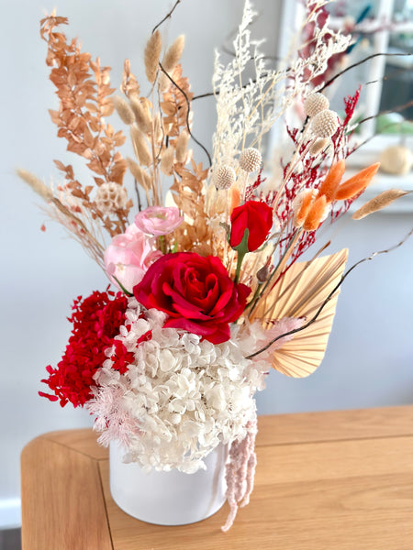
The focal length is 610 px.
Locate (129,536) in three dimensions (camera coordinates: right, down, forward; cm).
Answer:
(-10, 35, 83)

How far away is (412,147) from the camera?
1.60 m

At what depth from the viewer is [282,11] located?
1276 millimetres

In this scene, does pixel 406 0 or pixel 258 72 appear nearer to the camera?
pixel 258 72

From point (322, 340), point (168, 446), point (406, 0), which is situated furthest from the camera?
point (406, 0)

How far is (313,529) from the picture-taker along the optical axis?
87 centimetres

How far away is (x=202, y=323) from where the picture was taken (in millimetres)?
678

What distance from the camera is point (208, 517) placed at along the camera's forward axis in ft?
2.85

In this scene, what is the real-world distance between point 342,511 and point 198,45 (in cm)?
94

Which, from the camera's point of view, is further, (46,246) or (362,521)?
(46,246)

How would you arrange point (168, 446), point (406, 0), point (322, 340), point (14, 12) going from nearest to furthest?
point (168, 446), point (322, 340), point (14, 12), point (406, 0)

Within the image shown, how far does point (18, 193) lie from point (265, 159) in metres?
0.57

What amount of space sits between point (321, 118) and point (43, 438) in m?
0.71

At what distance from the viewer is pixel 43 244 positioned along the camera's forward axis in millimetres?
1343

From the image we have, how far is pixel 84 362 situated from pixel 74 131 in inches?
11.8

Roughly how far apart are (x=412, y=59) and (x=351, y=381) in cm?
87

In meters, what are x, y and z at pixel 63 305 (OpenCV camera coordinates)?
(-0.33, 0.07, 1.41)

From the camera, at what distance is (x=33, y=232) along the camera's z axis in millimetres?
1325

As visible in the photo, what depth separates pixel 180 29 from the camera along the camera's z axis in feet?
4.13

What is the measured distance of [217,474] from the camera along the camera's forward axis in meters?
0.83

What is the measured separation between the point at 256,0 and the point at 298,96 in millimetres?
609

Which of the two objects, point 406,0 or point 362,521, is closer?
point 362,521

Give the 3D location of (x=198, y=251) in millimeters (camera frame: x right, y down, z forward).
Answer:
(-10, -29, 768)
